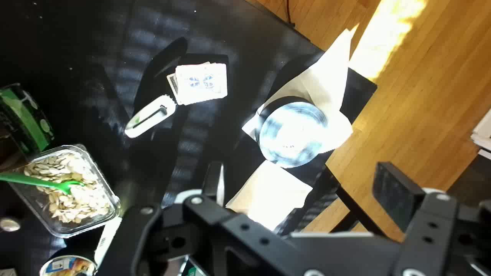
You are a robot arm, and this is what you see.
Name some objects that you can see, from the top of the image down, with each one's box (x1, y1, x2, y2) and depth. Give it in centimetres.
- green black package: [0, 84, 54, 160]; 46.3 cm
- clear plastic container: [9, 145, 120, 238]; 53.8 cm
- green plastic spoon: [0, 172, 84, 195]; 54.4 cm

